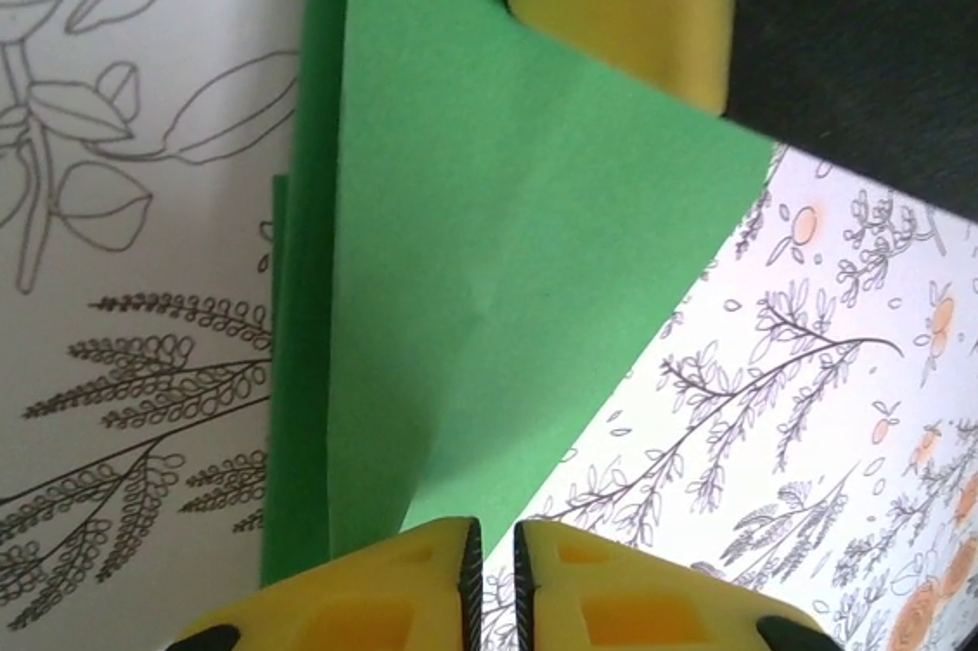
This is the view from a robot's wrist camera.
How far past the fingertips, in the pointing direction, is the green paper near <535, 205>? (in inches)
about 0.8 inches
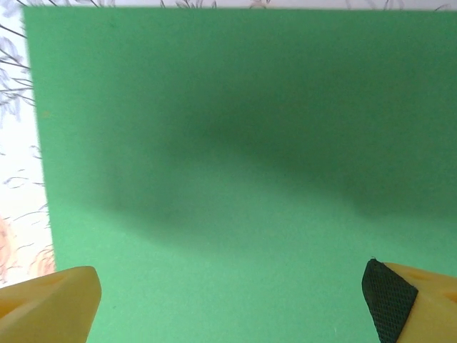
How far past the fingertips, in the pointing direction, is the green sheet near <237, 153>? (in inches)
about 1.3 inches
